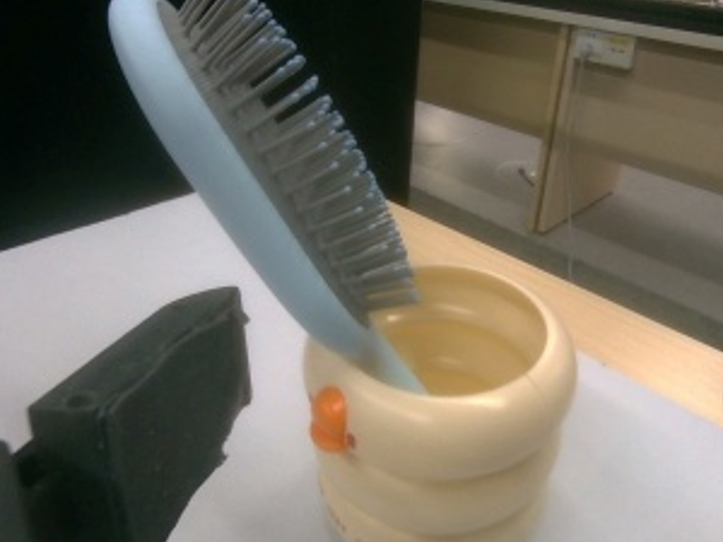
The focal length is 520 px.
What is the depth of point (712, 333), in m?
1.484
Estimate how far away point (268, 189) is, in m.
0.139
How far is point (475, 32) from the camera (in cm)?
171.4
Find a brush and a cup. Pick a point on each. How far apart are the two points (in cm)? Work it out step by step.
Brush: pixel (338, 266), depth ≈ 16.4 cm
Cup: pixel (437, 458), depth ≈ 16.4 cm
Gap across the image ≈ 6.8 cm
Depth gap = 16.4 - 16.4 = 0.0 cm
Straight-line distance = √(gap across the image² + depth gap²) = √(6.8² + 0.0²) = 6.8 cm
